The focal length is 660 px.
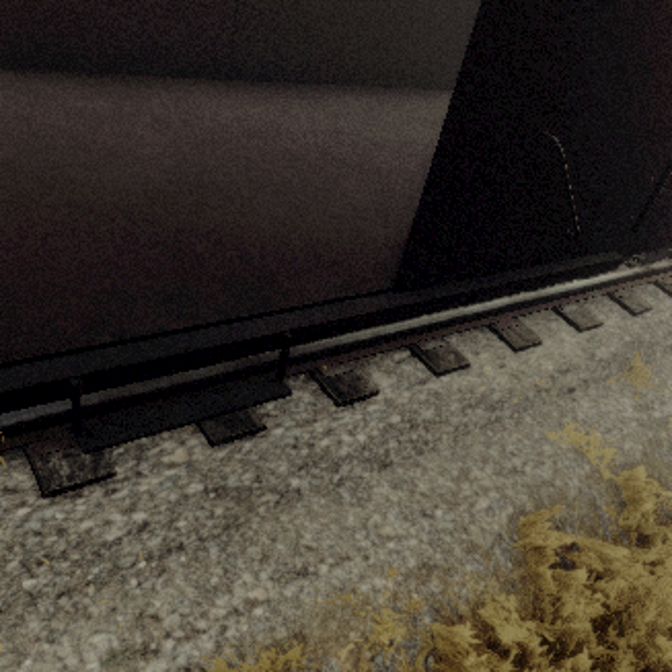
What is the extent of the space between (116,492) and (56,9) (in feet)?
12.2

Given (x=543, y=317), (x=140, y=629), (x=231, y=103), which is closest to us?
(x=140, y=629)

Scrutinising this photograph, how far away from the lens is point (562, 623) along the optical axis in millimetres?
4411

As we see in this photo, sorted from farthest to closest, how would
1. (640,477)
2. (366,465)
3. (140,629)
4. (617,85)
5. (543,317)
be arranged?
1. (543,317)
2. (640,477)
3. (366,465)
4. (617,85)
5. (140,629)

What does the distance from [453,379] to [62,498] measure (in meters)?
3.15

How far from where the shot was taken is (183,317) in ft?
11.4

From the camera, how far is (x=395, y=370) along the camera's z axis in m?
5.56

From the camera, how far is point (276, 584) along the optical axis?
3.90 metres

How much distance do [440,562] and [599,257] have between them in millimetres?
2748

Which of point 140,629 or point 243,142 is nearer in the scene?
point 140,629

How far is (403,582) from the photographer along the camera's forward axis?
4120 millimetres

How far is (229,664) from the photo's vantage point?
138 inches

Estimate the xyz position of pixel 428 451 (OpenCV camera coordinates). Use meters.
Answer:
(0.75, 0.93, 5.08)

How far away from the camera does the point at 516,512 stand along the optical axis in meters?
4.77

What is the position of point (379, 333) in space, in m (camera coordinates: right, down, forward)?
(0.39, 0.01, 5.54)

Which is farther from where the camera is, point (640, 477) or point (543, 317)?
point (543, 317)

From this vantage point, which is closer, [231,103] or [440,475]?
[440,475]

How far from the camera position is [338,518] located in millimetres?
4383

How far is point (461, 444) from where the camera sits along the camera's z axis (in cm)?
521

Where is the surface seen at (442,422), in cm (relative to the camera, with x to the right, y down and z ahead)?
(89, 72, 527)

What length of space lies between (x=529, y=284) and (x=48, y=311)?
312 centimetres

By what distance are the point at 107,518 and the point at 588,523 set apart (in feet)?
11.6

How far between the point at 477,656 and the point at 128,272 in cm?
308
